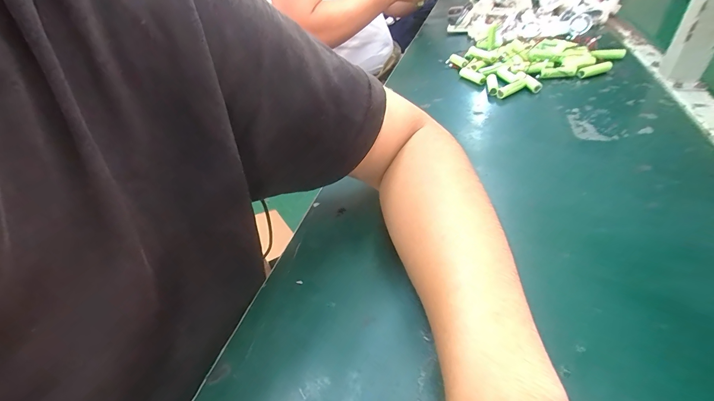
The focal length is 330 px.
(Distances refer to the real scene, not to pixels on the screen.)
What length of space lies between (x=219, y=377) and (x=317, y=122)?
0.191 m

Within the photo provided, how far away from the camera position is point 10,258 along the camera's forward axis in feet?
0.484

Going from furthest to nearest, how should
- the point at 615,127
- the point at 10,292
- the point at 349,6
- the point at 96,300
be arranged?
1. the point at 349,6
2. the point at 615,127
3. the point at 96,300
4. the point at 10,292

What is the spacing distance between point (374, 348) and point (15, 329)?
0.642 ft

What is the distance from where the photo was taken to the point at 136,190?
194 millimetres

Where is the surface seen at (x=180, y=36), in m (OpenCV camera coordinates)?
(-0.094, -0.088, 0.176)

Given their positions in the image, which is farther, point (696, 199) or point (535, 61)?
point (535, 61)

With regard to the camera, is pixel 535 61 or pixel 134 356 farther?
pixel 535 61

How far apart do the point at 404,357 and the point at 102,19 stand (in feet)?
0.834

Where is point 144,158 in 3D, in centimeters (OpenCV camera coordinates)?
(-12.2, -2.4, 19.0)

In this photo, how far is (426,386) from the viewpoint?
0.203 m

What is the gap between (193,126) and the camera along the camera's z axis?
0.640 ft

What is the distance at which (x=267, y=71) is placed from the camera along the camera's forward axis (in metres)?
0.210

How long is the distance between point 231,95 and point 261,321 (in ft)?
0.550

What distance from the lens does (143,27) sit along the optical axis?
168mm

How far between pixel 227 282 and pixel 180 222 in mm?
69

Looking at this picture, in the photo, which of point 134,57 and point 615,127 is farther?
point 615,127

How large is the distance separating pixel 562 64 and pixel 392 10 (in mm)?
652

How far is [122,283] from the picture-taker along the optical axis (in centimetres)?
19.8

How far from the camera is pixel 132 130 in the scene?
18.2 centimetres

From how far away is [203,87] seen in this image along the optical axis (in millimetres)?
190

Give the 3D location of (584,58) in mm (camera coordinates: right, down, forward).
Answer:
(379, -236, 549)

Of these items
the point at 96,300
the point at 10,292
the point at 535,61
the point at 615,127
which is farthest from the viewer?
the point at 535,61
